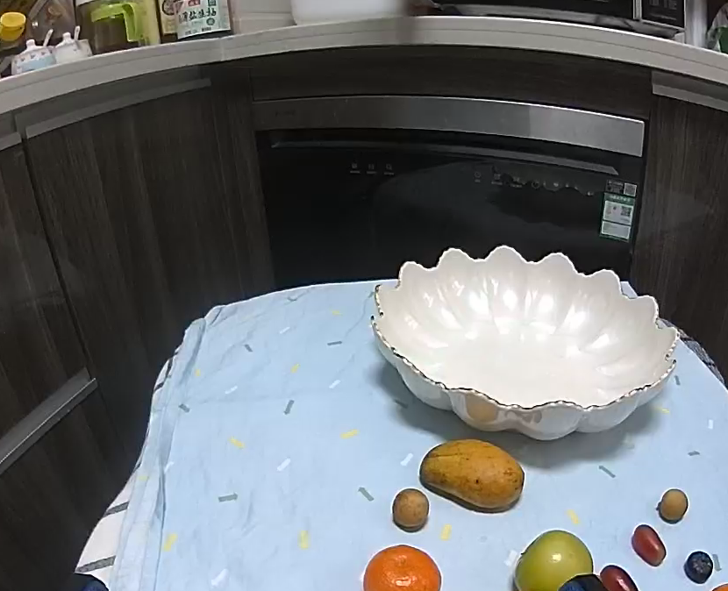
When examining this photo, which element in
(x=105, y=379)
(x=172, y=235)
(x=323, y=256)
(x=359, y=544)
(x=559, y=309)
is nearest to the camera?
(x=359, y=544)

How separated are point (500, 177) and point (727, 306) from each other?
37.9cm

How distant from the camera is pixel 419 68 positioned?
71.2 cm

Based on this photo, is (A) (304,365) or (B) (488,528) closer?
(B) (488,528)

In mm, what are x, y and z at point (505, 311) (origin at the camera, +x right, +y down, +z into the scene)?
(153, 14, 576)

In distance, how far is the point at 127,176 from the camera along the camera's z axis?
2.208 feet

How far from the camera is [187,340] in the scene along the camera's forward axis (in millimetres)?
568

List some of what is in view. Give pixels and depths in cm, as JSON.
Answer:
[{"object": "green apple", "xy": [553, 562], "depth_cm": 26.6}, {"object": "white scalloped bowl", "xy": [524, 343], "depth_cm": 54.4}, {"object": "mango", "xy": [472, 476], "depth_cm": 35.0}]

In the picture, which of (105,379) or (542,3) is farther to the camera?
(542,3)

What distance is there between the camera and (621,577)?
0.275 meters

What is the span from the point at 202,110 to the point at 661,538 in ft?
2.655

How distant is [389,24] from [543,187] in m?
0.302

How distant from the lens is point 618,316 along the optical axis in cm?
52.0

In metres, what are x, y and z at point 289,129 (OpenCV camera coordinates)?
(-0.112, -0.268, 0.830)

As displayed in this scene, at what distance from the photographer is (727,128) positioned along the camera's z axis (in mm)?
572

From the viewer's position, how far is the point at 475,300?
57.8 cm

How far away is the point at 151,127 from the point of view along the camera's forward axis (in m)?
0.698

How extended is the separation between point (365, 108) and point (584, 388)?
1.667ft
